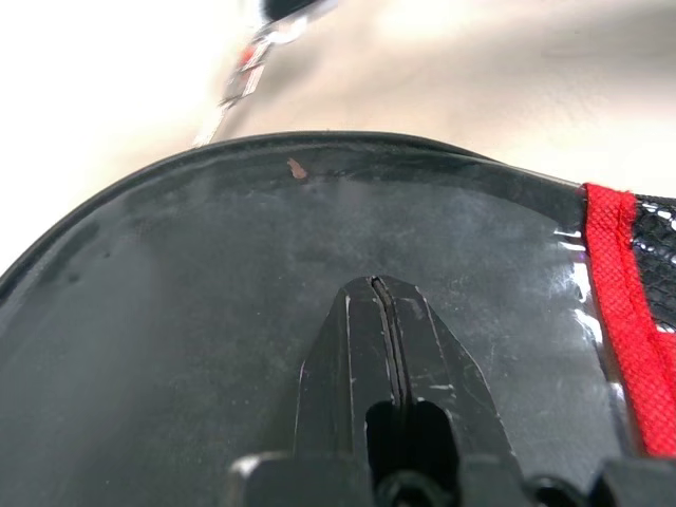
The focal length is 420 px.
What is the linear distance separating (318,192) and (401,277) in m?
0.047

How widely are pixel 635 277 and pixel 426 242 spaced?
59 mm

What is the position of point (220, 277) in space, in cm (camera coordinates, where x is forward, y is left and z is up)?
(13.1, 3.7, -0.7)

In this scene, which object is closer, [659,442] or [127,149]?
[659,442]

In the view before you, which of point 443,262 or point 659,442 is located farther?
point 443,262

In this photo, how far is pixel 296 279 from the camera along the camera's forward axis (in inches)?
5.00

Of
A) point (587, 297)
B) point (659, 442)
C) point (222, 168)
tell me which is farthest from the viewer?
point (222, 168)

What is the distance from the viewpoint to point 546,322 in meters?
0.109

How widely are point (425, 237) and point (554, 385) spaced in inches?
2.15

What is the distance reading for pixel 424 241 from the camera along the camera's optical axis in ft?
0.426

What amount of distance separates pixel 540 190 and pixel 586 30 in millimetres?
116

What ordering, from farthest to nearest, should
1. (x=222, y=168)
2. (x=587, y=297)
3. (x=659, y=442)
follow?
(x=222, y=168) > (x=587, y=297) > (x=659, y=442)

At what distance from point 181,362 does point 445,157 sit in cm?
11.0

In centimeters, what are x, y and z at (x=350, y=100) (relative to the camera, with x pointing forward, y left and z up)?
(16.9, -0.5, 6.3)

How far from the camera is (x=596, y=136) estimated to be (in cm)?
14.6

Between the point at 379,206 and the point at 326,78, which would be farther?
the point at 326,78

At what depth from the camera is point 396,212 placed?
140mm

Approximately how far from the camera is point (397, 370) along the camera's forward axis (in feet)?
0.218

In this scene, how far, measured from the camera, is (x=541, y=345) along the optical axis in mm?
105

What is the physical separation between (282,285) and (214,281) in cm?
2.2

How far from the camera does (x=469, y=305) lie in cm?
11.3

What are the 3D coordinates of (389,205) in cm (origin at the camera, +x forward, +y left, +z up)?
(14.2, -1.7, 1.7)

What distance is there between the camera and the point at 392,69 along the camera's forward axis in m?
0.185
